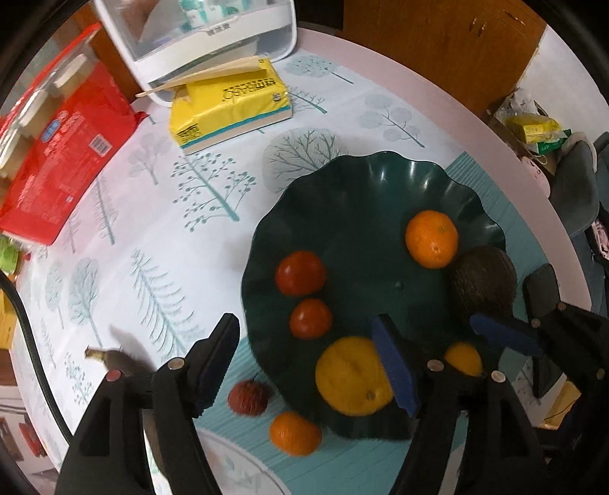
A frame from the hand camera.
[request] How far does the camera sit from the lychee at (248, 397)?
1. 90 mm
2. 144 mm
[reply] 2
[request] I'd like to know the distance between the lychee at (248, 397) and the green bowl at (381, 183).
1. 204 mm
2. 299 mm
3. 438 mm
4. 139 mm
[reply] 1
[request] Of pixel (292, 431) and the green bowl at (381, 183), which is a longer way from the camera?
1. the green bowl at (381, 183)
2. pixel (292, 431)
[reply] 1
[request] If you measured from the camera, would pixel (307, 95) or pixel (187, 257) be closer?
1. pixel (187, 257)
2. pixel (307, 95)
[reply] 1
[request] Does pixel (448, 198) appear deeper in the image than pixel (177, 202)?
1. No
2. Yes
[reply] 1
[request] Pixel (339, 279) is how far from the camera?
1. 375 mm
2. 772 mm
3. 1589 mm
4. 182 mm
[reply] 4
